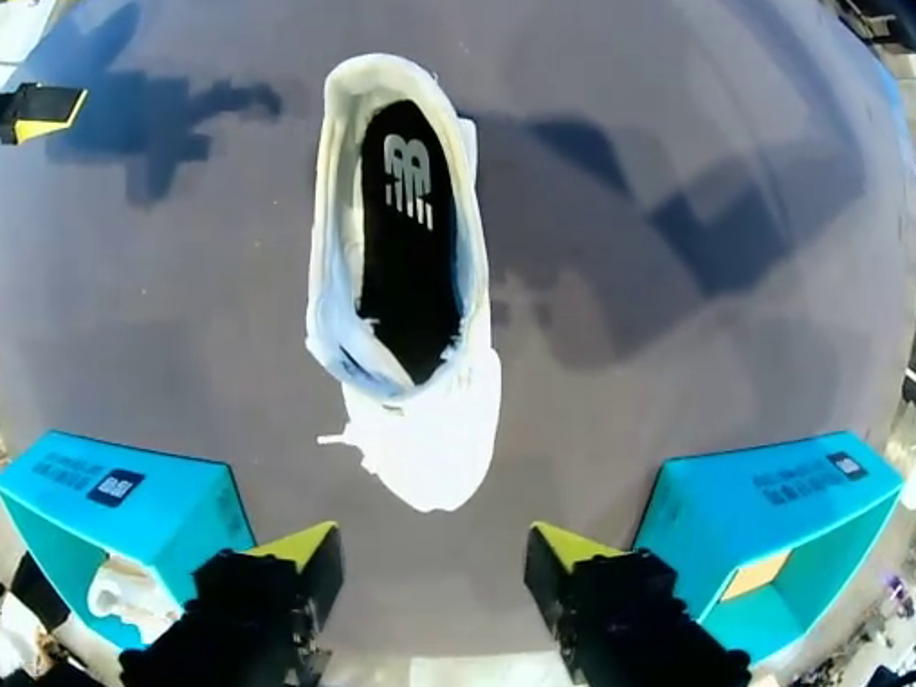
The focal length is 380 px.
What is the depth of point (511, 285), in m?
0.26
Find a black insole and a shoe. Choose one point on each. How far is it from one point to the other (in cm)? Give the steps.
Black insole: at (406, 183), depth ~ 19.9 cm
Shoe: at (397, 274), depth ~ 22.3 cm
Difference in the image plane ~ 5.1 cm
Depth difference = 22.3 - 19.9 = 2.4 cm
Straight-line distance = sqrt(difference in the image plane**2 + depth difference**2) = sqrt(5.1**2 + 2.4**2) = 5.6 cm
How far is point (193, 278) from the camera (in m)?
0.26
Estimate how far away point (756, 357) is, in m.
0.26
